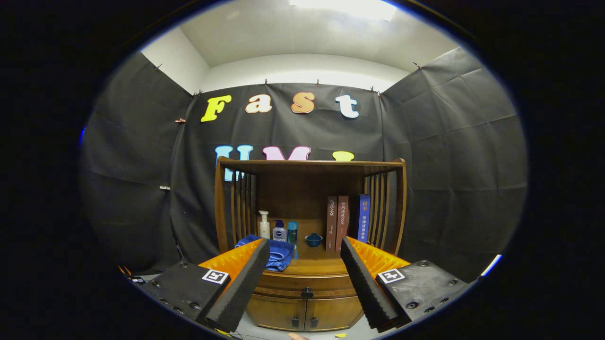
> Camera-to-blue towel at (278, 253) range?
About 41.8 centimeters.
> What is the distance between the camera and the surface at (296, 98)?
About 120.1 centimeters.
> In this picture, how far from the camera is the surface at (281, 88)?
About 124.2 centimeters.
